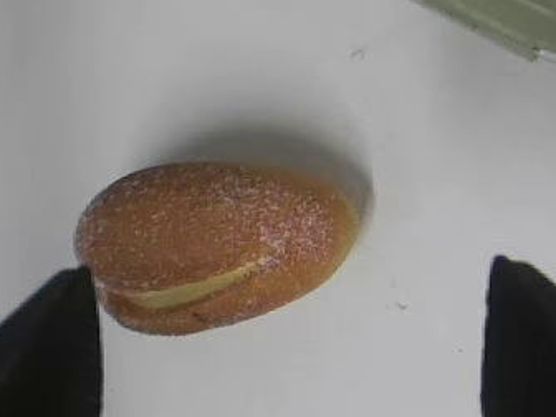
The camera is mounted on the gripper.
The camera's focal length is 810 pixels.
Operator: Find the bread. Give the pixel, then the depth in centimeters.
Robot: 214,244, 28 centimeters
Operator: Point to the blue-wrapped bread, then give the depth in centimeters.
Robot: The camera can't see the blue-wrapped bread from here.
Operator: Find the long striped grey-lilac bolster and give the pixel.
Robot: I don't see a long striped grey-lilac bolster.
